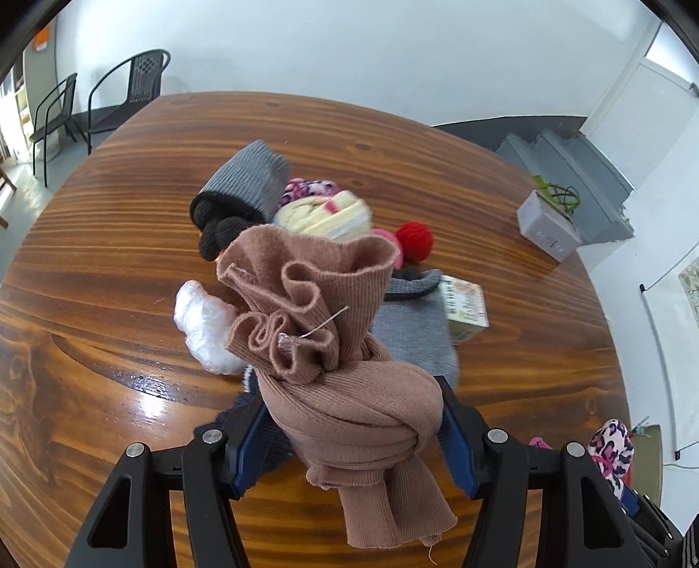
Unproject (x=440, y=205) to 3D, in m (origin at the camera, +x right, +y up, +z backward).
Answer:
(0.131, 0.116, -0.384)

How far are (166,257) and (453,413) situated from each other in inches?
10.86

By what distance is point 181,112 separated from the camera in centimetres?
41.2

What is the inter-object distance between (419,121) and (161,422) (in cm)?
193.8

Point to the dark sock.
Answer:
[277,447]

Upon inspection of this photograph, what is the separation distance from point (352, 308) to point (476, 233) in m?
0.359

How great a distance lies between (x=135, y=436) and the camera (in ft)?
0.471

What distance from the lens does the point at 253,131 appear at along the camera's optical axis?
0.397 m

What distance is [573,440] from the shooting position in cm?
21.8

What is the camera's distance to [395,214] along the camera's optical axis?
344mm

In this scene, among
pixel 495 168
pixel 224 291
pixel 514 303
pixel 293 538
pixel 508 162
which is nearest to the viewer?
pixel 293 538

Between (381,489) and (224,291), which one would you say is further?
(224,291)

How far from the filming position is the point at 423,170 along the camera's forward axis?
0.435m

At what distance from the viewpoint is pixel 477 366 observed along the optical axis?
0.249 metres

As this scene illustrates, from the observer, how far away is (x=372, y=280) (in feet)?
0.225

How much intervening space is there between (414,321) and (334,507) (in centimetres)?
14.9

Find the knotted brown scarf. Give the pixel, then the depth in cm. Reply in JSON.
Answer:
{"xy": [351, 388], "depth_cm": 7.7}

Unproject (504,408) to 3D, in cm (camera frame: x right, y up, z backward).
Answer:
(15.3, -12.0, -22.8)

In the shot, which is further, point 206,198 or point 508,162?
point 508,162
